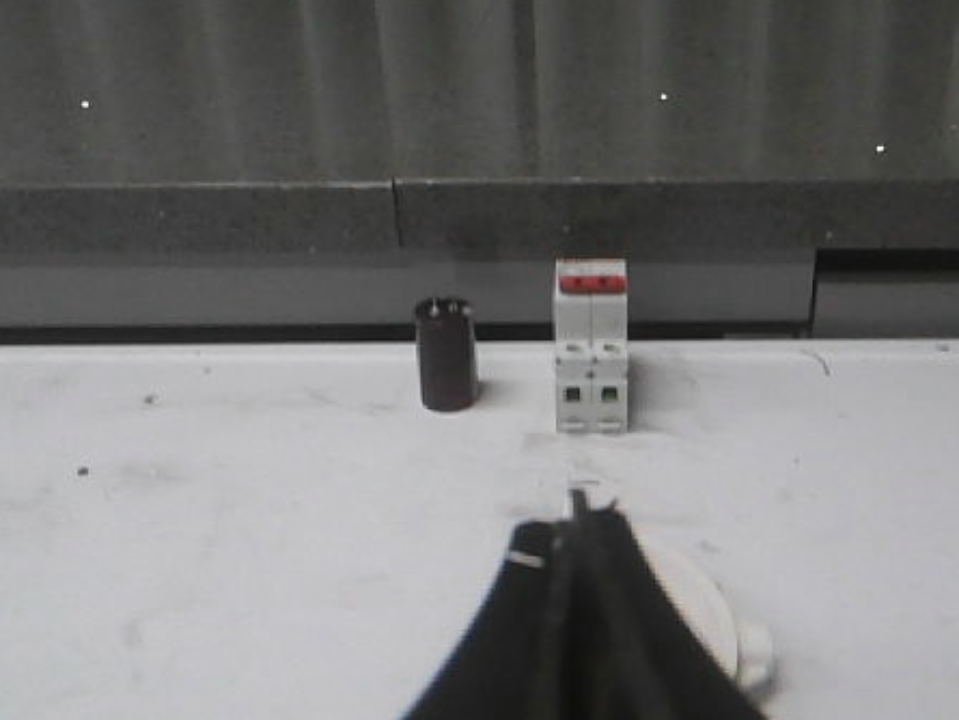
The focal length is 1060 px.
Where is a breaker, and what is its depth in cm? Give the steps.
Pixel: (589, 289)
Edges: (591, 259), (591, 430)
Size in the image = 430 - 259 = 171 px
Real size ≈ 8.2 cm
Distance = focal length · real size / size in the image = 1060 · 8.2 / 171 = 50.8 cm
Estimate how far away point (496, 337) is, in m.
0.61
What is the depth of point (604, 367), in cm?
49.5
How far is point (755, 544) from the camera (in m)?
0.44
